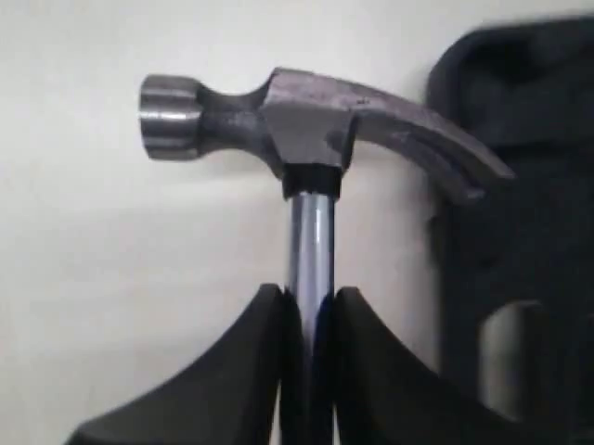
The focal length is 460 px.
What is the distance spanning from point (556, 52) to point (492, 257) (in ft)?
0.26

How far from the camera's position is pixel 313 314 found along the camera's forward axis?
0.10 m

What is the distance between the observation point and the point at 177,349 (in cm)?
19.5

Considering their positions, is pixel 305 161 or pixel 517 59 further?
pixel 517 59

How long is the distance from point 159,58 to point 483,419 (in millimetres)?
172

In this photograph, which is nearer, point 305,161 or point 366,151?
point 305,161

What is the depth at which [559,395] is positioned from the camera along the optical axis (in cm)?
18.8

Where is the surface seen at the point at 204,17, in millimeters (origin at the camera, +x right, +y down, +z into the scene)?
(-37, -75, 186)

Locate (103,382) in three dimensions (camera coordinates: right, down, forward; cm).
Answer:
(-8.2, 7.6, 19.6)

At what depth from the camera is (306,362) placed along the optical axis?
0.10 m

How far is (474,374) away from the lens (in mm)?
179

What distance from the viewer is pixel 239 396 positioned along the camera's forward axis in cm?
6.6

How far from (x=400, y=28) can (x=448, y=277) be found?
0.10 meters

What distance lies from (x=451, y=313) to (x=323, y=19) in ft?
0.42

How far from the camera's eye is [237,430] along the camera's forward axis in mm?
55

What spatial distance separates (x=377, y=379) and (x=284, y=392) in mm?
37

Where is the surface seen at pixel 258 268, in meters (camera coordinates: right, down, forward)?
(-0.016, 0.028, 0.193)

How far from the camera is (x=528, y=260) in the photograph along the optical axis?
0.593ft

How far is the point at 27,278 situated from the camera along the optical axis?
190 millimetres

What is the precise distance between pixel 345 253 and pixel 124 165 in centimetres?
9.9

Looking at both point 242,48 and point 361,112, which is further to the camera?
point 242,48
